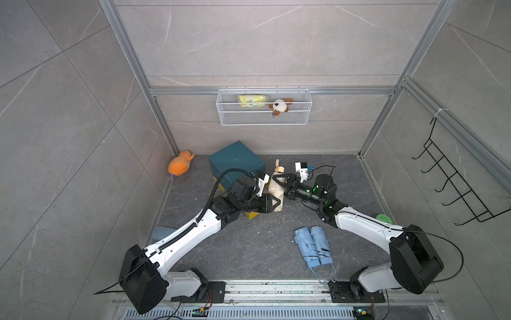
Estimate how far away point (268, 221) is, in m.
0.943
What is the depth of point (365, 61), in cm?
84.8
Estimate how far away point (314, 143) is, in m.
1.209
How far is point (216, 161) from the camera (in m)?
0.895
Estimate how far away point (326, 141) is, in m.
1.200
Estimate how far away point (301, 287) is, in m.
0.767
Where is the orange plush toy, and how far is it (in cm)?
(178, 166), 107.6 cm
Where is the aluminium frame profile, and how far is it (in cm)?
(448, 117), 67.9 cm
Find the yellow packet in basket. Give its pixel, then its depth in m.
(251, 101), 0.853 m
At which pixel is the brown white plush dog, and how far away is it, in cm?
(278, 106), 86.8 cm
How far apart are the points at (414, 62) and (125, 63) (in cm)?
122.9
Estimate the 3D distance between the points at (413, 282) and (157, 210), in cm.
108.4
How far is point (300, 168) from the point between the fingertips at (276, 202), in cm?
15.6
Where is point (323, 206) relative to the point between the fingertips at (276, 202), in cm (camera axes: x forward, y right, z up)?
-9.6, 15.0, 0.1
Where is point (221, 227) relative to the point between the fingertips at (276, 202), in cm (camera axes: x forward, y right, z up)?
-20.4, -17.4, -3.9
